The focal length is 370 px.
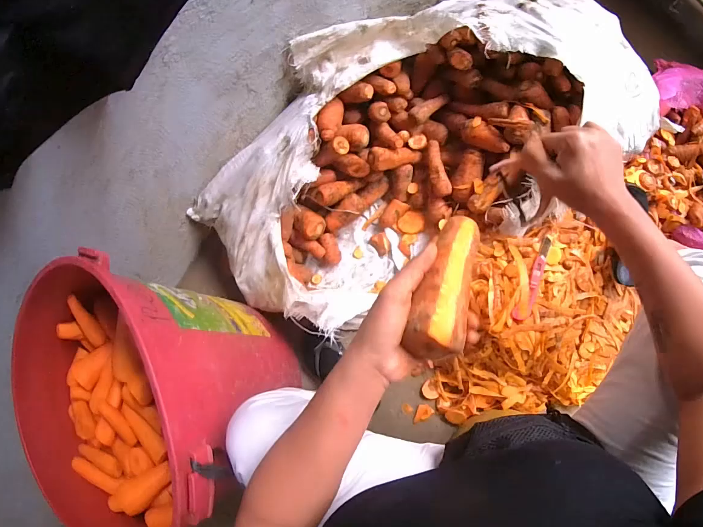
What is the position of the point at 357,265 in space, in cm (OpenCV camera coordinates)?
(1.4, 0.4, 85.7)

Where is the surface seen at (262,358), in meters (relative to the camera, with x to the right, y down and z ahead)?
(-0.168, 0.166, 0.653)

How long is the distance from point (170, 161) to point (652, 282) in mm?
785

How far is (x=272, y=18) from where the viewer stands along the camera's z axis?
589 millimetres

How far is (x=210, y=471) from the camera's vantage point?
0.350 m

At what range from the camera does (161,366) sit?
36.5 centimetres

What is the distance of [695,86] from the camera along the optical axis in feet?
1.952

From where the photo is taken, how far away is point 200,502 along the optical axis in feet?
1.081

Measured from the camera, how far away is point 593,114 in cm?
56.2

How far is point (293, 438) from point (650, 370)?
37.2 cm

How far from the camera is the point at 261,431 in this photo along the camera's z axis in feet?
1.175

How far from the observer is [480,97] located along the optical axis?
0.721 meters

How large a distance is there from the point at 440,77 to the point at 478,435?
748 millimetres

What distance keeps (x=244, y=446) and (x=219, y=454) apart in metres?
0.092

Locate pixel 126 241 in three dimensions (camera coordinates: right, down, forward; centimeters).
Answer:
(-47.3, -6.2, 67.0)

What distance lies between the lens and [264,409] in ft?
1.279

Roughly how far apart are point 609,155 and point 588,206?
54mm

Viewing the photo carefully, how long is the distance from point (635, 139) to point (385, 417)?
0.846 metres
